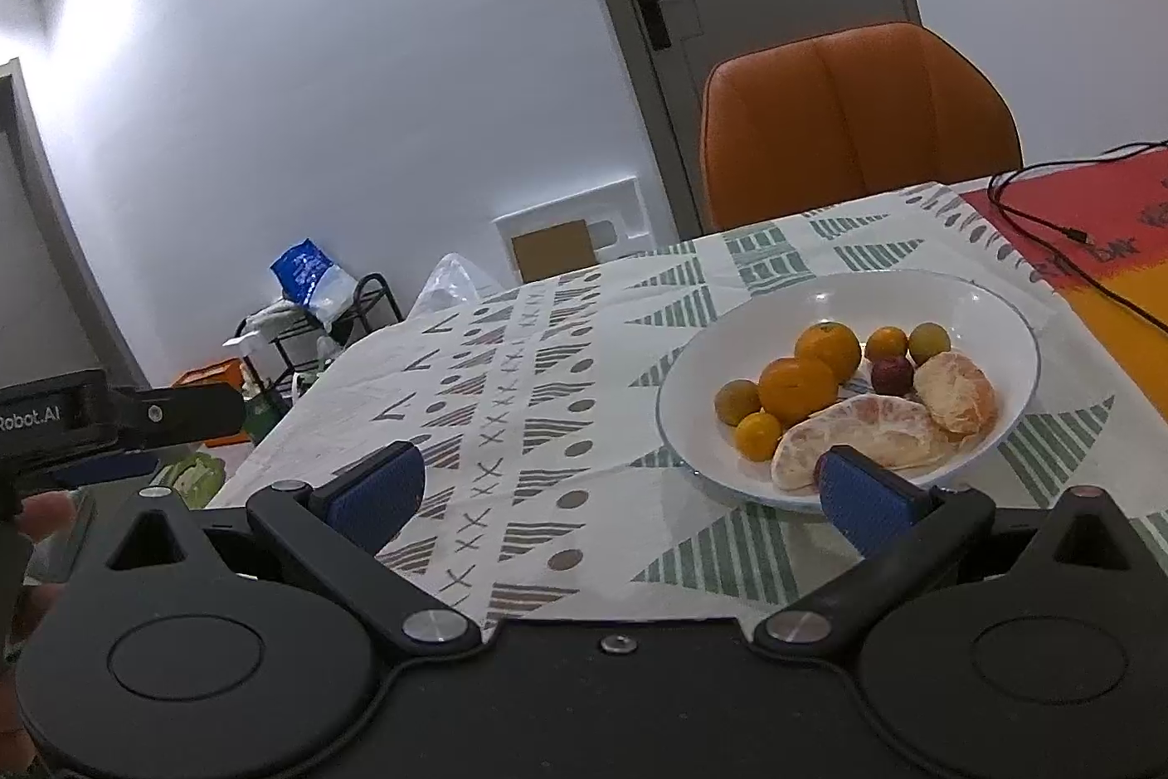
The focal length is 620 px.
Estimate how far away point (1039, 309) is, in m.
0.319
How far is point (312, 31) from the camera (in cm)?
169.9
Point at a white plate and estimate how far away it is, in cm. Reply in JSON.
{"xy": [985, 326], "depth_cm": 30.3}
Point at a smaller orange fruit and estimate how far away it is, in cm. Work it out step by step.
Position in the image: (759, 431)
Edges: (746, 458), (767, 413)
Size in pixels = √((767 - 746)² + (458 - 413)²) = 50 px
True size ≈ 2.6 cm
Depth = focal length × true size / size in pixels = 620 × 2.6 / 50 = 32.2 cm
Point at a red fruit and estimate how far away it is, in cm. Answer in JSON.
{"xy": [893, 375], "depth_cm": 31.0}
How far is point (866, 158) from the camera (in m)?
0.832
